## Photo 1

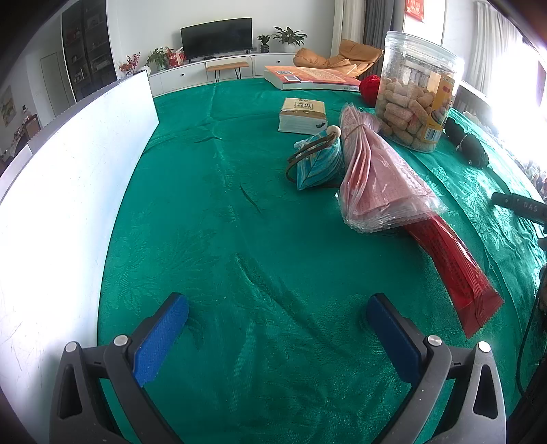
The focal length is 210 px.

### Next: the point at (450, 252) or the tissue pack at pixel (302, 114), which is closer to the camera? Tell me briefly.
It looks like the point at (450, 252) is nearer.

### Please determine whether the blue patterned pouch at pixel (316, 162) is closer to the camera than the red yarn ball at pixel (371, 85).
Yes

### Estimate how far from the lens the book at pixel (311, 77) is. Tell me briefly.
The depth is 36.4 centimetres.

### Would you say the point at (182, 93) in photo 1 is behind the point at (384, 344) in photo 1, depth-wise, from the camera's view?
Yes

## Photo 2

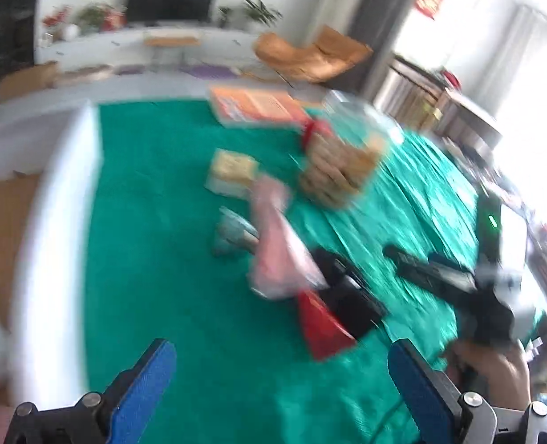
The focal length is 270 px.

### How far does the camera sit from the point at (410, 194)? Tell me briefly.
55.0 centimetres, roughly.

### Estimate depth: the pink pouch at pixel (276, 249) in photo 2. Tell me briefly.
The pink pouch at pixel (276, 249) in photo 2 sits about 29.8 centimetres away.

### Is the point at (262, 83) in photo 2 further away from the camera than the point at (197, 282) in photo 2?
Yes

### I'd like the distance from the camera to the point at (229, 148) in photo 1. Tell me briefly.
About 21.7 centimetres.

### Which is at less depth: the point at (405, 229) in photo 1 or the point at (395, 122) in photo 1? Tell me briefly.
Going with the point at (405, 229) in photo 1.

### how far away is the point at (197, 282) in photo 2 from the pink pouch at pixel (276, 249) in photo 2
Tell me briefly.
Roughly 9.5 centimetres.

